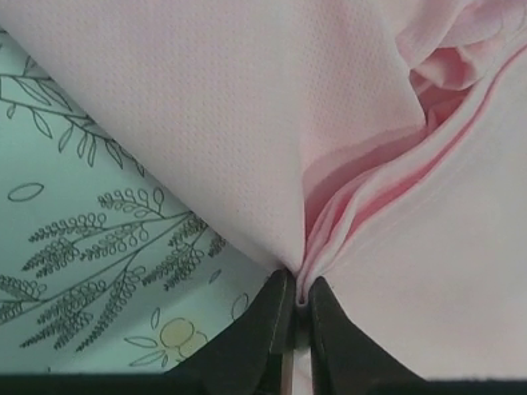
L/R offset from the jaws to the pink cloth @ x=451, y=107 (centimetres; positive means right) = +5.2
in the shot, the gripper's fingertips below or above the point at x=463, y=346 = above
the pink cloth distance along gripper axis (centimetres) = 6.3
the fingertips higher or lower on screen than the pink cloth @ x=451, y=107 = lower
